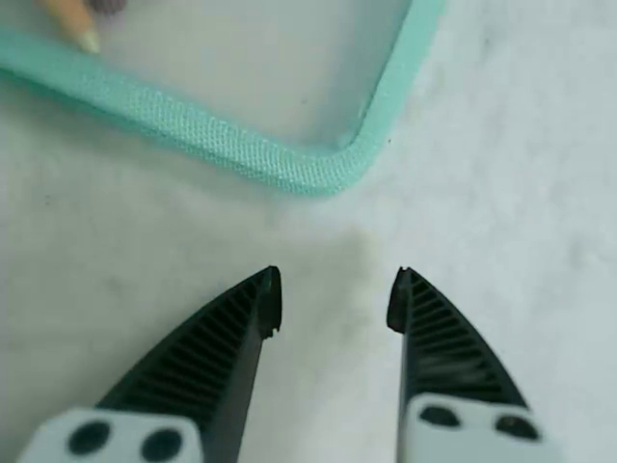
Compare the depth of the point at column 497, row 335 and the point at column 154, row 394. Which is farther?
the point at column 497, row 335
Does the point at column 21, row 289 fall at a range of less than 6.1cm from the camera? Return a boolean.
false
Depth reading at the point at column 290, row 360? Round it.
~16cm
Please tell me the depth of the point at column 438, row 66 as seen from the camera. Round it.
~18cm
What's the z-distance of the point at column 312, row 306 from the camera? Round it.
~16cm
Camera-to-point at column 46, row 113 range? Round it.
~15cm
